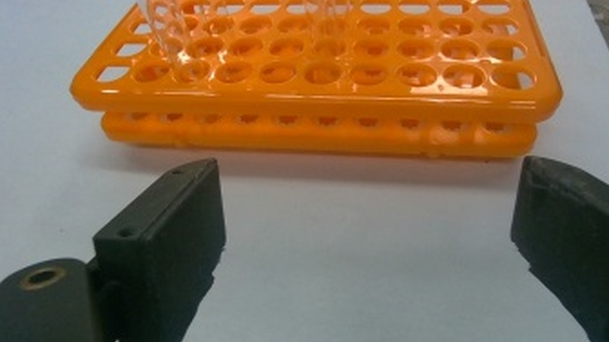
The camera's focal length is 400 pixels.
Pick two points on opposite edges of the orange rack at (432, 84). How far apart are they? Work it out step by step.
Actual size ~ 24.0 cm
Edges: (84, 66), (551, 66)
Size in pixels = 551 - 84 = 467 px
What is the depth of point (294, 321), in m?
0.17
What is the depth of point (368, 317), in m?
0.17
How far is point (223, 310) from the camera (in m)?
0.17
